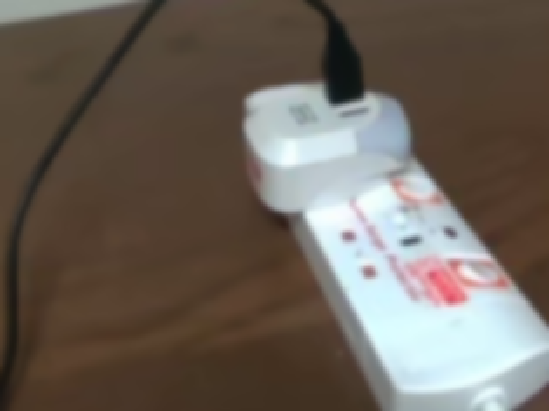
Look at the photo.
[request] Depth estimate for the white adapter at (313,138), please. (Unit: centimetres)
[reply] 34.6 centimeters
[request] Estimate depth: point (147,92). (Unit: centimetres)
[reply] 48.4 centimeters
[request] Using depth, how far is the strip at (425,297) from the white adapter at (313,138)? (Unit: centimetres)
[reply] 8.0 centimeters
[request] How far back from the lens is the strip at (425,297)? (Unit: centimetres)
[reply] 31.2 centimeters
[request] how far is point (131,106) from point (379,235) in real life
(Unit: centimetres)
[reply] 19.6 centimeters
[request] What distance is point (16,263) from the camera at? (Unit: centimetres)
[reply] 36.9 centimeters
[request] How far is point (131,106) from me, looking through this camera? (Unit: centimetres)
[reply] 47.4 centimeters
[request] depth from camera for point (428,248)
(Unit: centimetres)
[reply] 33.1 centimeters
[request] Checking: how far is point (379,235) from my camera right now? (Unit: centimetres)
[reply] 34.0 centimeters
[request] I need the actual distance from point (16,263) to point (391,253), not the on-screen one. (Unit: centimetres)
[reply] 16.6 centimeters
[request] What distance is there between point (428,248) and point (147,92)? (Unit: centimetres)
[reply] 22.0 centimeters
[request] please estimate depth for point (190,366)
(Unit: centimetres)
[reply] 32.2 centimeters
